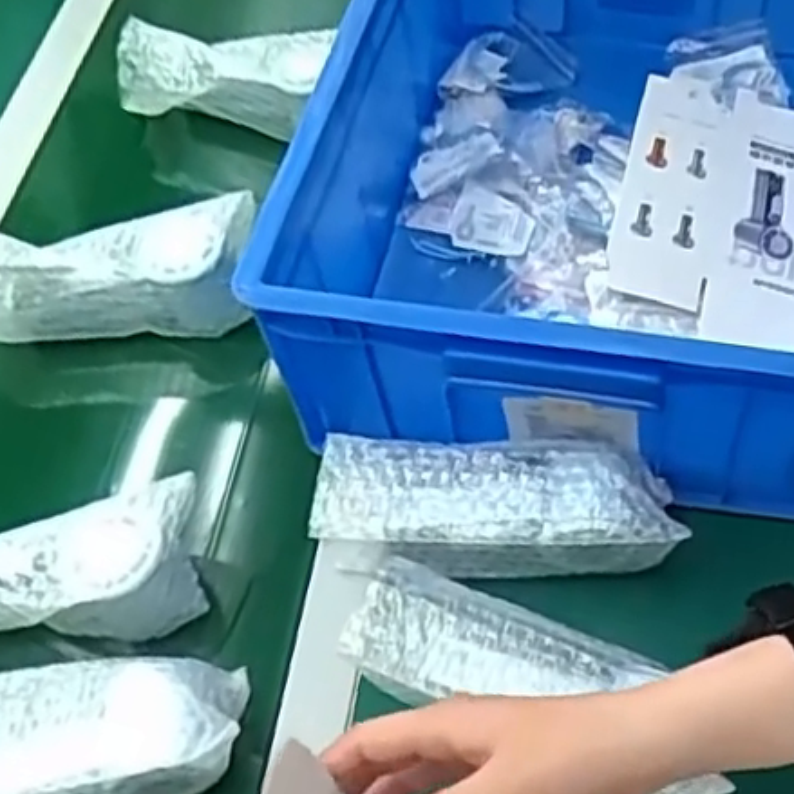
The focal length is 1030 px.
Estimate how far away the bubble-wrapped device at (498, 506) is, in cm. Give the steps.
Opposite edges: (309, 515), (687, 527)
Real size ≈ 22.5 cm
Size in the image = sqrt((687 - 309)^2 + (527 - 515)^2) = 378 px
Distance = focal length * real size / size in the image = 1030 * 22.5 / 378 = 61.3 cm
